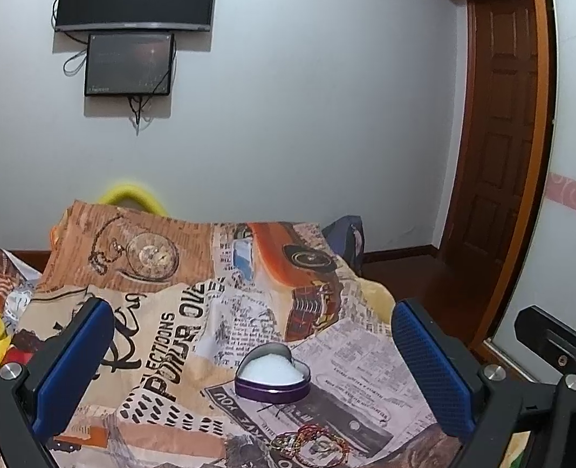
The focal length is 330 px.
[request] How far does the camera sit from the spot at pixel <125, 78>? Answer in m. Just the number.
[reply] 1.186
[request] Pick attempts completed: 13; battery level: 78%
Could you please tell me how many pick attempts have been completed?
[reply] 13 pick attempts
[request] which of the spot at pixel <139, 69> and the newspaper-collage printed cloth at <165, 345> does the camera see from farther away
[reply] spot at pixel <139, 69>
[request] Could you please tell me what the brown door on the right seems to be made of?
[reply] The brown door appears to be made of wood.
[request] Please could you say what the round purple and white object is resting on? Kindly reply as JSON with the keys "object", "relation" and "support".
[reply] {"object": "round purple and white object", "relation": "on", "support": "printed cloth"}
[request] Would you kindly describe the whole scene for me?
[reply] This is an indoor room with a plain pale wall, a tall brown panelled door on the right and dark boxes with cables mounted high on the left. In front is a surface covered with a printed cloth showing newspaper-like text and pictures, with a round purple and white object and some beaded items on it. Dark gripper parts reach in from both sides of the view.
